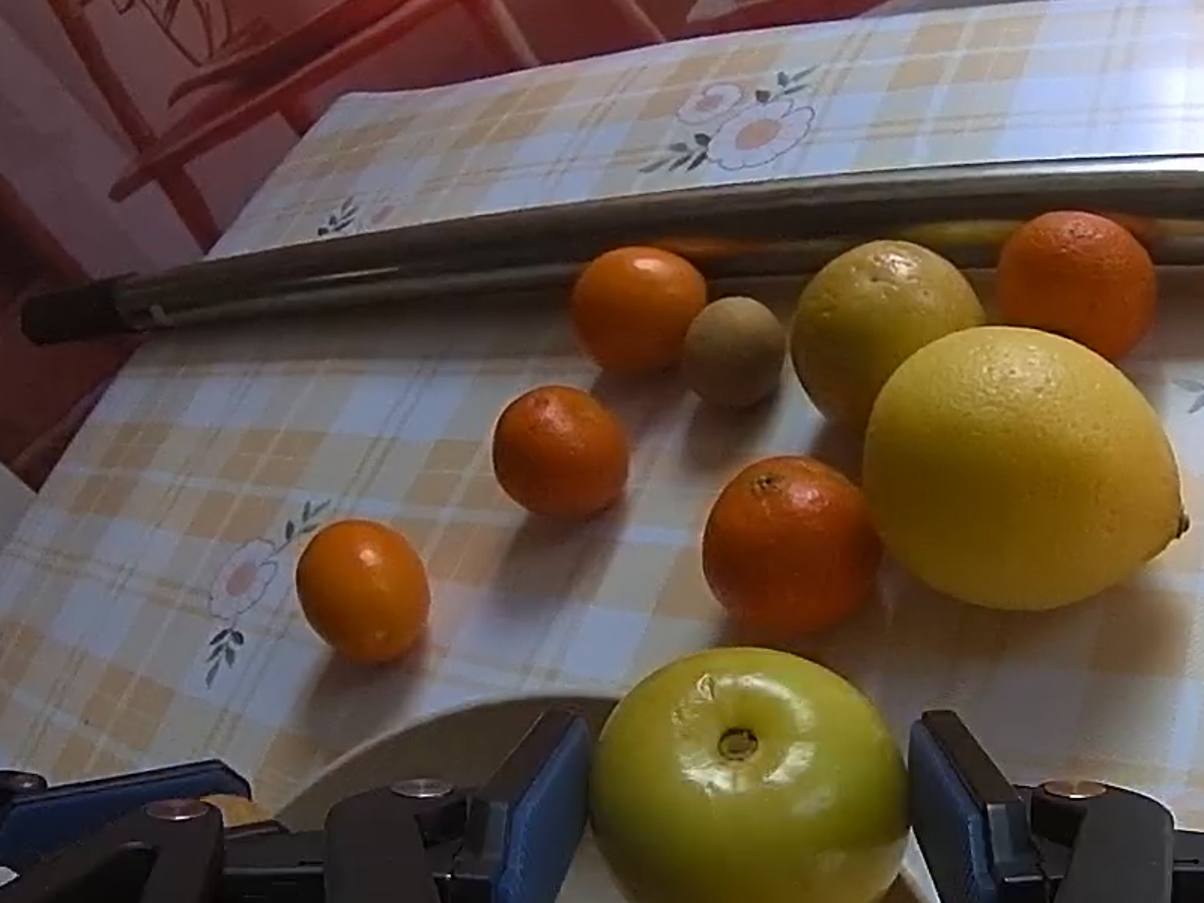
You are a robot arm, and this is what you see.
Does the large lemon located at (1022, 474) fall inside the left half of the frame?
no
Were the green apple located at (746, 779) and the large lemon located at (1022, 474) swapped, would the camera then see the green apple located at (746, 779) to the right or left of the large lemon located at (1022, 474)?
right
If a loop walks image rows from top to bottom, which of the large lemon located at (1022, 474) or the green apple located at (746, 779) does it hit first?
the large lemon
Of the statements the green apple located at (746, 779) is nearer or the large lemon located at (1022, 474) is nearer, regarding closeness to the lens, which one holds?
the green apple is nearer
